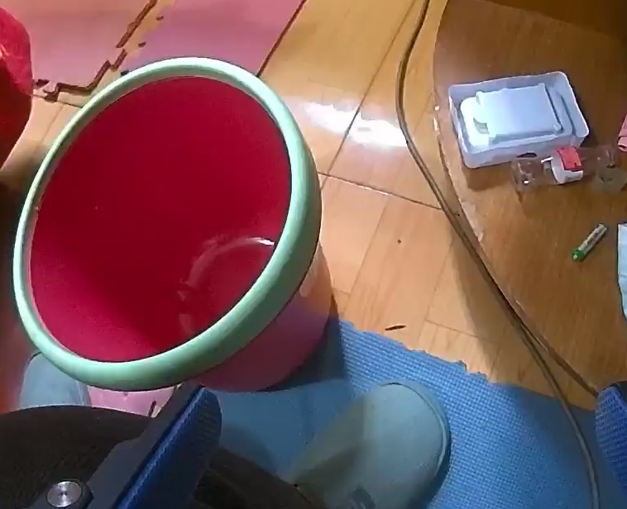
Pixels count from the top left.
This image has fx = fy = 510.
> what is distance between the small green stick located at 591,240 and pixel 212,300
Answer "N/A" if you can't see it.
The small green stick located at 591,240 and pixel 212,300 are 390 mm apart.
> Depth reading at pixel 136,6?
Pixel 136,6 sits 771 mm from the camera.
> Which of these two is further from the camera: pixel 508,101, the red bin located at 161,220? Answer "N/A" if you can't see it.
As for pixel 508,101 and the red bin located at 161,220, the farther away is the red bin located at 161,220.
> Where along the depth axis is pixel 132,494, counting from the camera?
From the lens, pixel 132,494 is about 78 mm away.
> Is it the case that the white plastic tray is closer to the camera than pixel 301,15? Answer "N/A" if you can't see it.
yes
